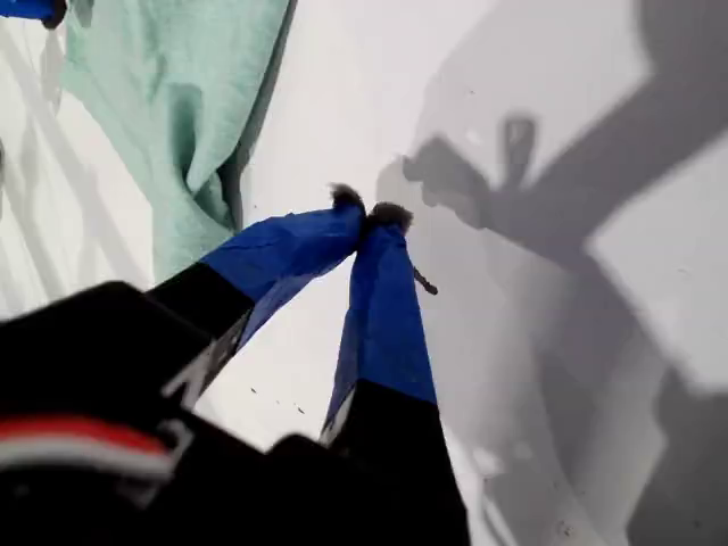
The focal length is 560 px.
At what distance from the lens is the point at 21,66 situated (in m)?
0.443

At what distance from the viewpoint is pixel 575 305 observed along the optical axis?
0.469 ft

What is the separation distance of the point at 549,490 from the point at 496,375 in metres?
0.035

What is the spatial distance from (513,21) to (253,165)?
0.123 m

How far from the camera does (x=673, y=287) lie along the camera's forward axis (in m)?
0.125

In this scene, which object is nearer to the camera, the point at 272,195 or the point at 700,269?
the point at 700,269

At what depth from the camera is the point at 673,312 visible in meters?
0.126

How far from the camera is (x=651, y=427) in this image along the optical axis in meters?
0.136

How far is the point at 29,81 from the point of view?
0.434 meters

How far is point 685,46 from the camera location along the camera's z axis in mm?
114

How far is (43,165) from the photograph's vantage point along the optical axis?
446mm

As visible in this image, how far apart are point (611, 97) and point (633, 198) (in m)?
0.023

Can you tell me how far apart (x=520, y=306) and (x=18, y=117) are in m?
0.480

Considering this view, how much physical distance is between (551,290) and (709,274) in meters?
0.036

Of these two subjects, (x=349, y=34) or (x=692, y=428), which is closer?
(x=692, y=428)

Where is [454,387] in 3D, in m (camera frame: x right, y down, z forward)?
(0.030, 0.037, 0.178)

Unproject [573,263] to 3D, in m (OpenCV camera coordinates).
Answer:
(0.054, -0.002, 0.141)

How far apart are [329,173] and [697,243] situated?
11.7cm

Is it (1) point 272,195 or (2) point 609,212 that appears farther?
(1) point 272,195

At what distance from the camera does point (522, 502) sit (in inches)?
6.63

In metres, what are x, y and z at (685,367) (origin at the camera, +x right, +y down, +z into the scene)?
(0.074, 0.022, 0.128)
